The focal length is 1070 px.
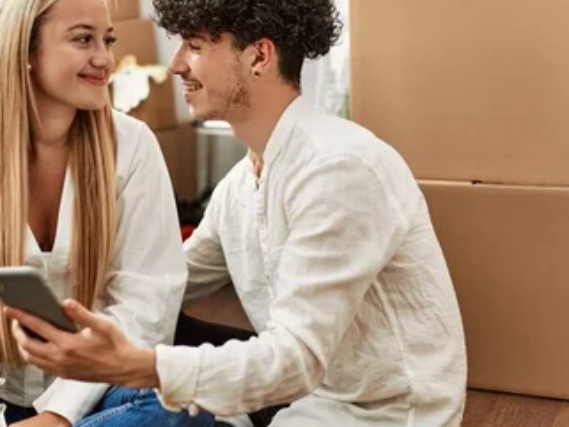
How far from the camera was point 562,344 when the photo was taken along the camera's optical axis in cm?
210

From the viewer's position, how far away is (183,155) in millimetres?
3458

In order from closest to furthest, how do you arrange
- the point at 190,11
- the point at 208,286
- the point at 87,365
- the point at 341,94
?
the point at 87,365 < the point at 190,11 < the point at 208,286 < the point at 341,94

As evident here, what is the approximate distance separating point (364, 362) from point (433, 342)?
11cm

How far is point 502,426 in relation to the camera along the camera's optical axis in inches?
78.6

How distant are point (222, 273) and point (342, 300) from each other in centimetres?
55

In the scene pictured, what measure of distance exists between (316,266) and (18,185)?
1.62 ft

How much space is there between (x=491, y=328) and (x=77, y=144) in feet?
3.10

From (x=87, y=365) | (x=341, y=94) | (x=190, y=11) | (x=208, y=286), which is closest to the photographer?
(x=87, y=365)

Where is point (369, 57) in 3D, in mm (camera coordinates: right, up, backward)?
(169, 310, -2138)

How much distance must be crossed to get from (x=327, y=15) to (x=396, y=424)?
607mm

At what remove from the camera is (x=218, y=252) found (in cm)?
187

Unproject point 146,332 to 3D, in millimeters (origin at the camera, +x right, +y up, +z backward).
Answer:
(-212, -182, -1624)

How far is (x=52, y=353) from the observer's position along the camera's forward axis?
4.13 ft

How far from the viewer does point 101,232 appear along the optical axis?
1646 mm

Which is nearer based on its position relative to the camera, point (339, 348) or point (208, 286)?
point (339, 348)

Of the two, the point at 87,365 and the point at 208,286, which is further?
the point at 208,286

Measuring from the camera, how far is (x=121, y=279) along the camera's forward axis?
1661mm

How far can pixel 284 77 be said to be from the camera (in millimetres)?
1539

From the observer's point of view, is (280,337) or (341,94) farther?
(341,94)

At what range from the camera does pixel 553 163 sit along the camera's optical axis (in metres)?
2.04

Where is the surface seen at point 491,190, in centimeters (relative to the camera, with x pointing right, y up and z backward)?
(40, 4, -210)

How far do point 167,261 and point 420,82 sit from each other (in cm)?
70
